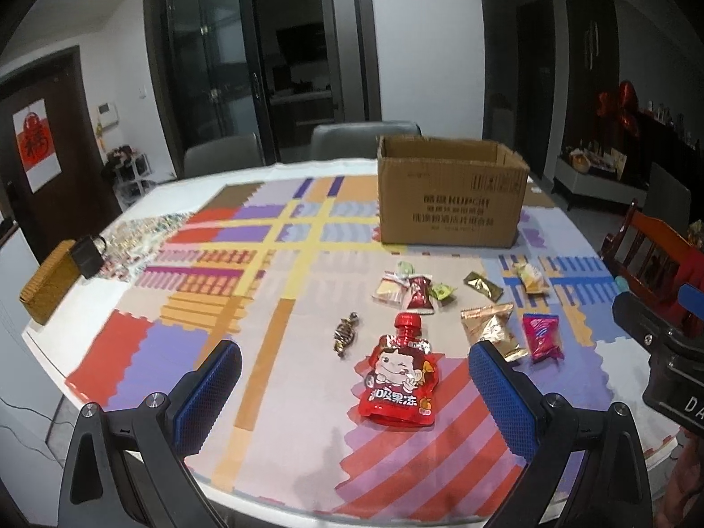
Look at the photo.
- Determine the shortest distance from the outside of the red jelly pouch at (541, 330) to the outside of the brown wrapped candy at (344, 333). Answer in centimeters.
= 21.1
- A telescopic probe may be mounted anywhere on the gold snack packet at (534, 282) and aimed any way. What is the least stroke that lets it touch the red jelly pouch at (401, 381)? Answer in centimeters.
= 17.4
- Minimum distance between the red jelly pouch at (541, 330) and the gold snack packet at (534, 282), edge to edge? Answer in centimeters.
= 4.7
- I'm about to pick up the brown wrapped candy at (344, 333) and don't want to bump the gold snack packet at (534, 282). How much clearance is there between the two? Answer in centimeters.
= 23.8
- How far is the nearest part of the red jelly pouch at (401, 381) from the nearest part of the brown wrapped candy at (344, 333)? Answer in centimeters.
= 3.5
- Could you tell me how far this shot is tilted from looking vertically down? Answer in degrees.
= 51
